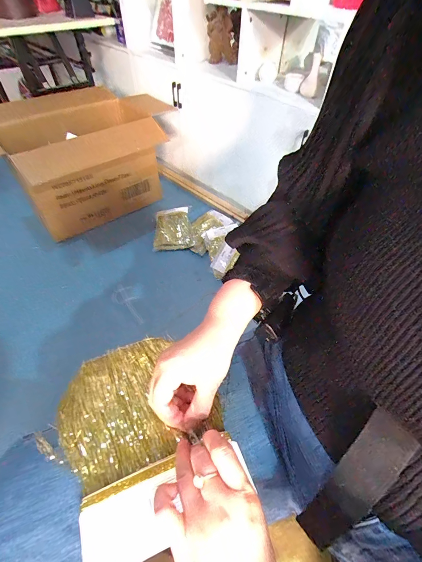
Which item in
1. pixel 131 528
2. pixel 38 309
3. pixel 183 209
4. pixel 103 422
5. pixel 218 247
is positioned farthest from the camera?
pixel 183 209

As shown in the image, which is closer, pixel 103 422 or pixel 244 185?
pixel 103 422

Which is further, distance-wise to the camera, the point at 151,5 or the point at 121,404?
the point at 151,5

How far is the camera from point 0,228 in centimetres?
120.9

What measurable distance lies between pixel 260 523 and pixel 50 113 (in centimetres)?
170.8

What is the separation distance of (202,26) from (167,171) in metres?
0.698

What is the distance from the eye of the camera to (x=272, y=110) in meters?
1.169

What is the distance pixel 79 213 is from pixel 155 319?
0.729 meters

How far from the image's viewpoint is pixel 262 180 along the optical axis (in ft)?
4.244

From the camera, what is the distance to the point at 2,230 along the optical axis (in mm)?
1210

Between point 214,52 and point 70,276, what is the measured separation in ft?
4.459

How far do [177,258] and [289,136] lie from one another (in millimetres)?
717

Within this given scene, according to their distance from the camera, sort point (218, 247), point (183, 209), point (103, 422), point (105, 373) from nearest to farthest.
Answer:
point (103, 422), point (105, 373), point (218, 247), point (183, 209)

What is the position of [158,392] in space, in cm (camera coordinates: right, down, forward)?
(-5.5, 11.6, 28.7)

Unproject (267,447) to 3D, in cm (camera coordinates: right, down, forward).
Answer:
(6.6, 19.2, 31.9)

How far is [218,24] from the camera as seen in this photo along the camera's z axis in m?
1.403

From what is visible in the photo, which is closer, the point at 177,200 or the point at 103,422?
the point at 103,422

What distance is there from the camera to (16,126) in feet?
4.440

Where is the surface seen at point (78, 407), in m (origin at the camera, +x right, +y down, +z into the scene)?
(-0.156, 0.149, 0.326)

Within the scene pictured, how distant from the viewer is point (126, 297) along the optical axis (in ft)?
3.750

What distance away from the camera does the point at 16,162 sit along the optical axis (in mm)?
1026

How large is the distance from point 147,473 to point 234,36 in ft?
6.341

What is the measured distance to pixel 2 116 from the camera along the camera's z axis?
125.7 centimetres
